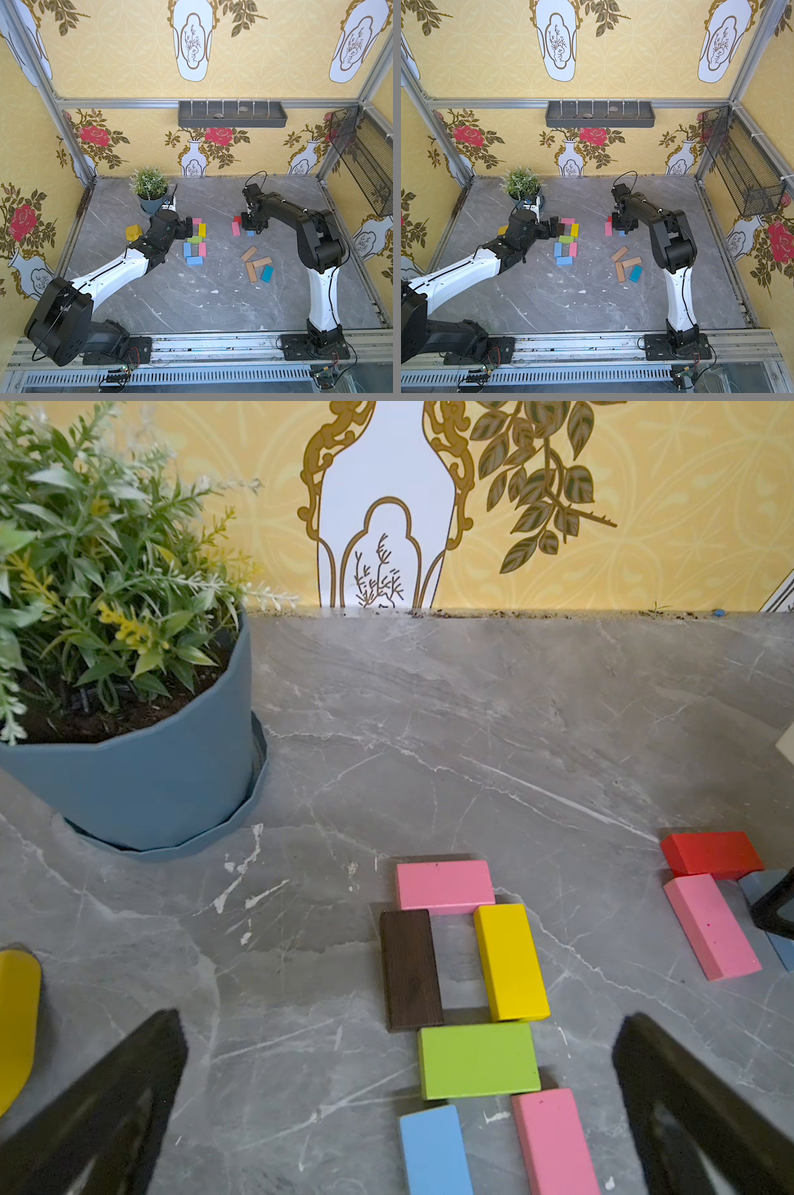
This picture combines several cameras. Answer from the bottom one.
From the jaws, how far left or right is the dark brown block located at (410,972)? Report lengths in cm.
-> right 1.1 cm
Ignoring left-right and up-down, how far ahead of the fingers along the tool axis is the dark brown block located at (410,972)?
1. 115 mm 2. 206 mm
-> 1. 115 mm
